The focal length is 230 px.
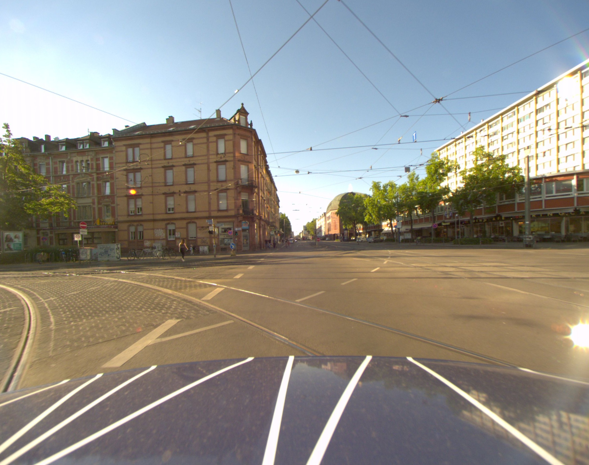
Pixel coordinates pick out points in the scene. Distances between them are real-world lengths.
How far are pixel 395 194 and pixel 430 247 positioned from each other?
4016 cm

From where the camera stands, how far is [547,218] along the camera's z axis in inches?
1232

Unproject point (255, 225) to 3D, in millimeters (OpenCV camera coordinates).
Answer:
(-5389, -862, 31727)

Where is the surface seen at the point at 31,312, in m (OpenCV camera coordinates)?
(-6.48, 1.96, 5.48)

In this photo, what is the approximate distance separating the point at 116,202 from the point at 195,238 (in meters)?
12.8

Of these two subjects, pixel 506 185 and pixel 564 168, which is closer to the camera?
pixel 564 168

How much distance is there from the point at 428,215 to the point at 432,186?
7788mm

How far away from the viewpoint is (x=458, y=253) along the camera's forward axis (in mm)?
9395

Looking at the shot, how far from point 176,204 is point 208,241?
6955 millimetres

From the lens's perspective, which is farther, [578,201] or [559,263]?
[578,201]

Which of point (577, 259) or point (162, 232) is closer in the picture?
point (577, 259)

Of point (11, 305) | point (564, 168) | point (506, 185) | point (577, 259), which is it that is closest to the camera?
point (11, 305)

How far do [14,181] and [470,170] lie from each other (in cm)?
5565

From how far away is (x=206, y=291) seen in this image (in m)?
7.25

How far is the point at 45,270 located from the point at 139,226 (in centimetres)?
1850

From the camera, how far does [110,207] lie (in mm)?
32711

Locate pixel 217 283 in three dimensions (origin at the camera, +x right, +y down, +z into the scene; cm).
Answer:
(-287, 193, 844)

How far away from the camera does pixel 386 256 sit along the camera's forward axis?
9396mm

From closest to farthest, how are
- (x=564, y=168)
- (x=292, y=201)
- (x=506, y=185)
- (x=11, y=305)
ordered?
(x=11, y=305) < (x=564, y=168) < (x=506, y=185) < (x=292, y=201)

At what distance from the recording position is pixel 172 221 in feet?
103

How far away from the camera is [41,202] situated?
27.5 meters

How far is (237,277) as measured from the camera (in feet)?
31.9

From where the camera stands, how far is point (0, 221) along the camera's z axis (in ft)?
73.3
